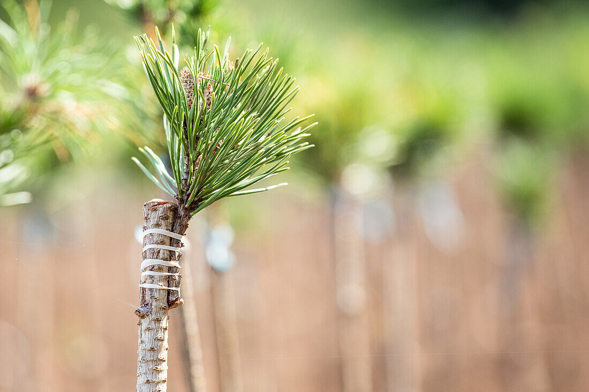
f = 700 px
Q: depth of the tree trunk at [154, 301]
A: approx. 0.344 m
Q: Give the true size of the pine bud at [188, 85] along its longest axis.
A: approx. 0.021 m
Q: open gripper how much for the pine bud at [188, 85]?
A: approx. 0.006 m
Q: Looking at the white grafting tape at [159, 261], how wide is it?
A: approx. 0.018 m
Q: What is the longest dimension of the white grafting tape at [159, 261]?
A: approx. 0.029 m
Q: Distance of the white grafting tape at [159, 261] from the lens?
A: approx. 0.344 m
